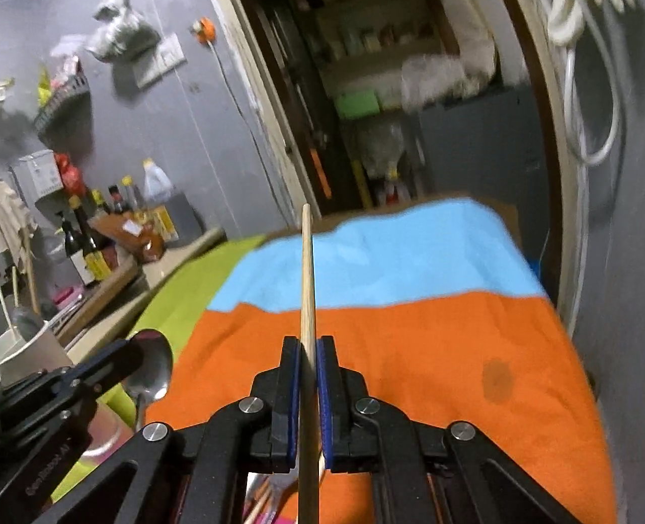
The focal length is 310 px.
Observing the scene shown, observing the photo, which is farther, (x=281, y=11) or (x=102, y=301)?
(x=281, y=11)

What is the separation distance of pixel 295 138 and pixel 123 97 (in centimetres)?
53.7

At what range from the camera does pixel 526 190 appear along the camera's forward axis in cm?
93.5

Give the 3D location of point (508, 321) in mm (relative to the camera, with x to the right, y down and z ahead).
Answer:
(141, 44, 199)

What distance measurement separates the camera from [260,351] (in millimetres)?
270

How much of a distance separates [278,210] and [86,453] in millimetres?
674

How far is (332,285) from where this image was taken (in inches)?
12.75

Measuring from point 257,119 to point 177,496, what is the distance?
29.08 inches

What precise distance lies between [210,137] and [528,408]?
2.613 feet

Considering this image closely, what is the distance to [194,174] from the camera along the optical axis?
75.3 centimetres

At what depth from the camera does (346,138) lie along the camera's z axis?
1823 mm

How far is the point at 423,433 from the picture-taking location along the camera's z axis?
7.0 cm

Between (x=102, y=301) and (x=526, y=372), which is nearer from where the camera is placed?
(x=526, y=372)

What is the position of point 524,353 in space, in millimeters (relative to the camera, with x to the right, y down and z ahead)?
(138, 61, 171)

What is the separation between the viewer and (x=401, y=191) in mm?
1663

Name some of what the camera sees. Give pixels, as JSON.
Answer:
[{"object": "long wooden chopstick", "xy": [307, 281]}]

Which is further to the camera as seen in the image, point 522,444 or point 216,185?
point 216,185

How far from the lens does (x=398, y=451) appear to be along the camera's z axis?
62 mm
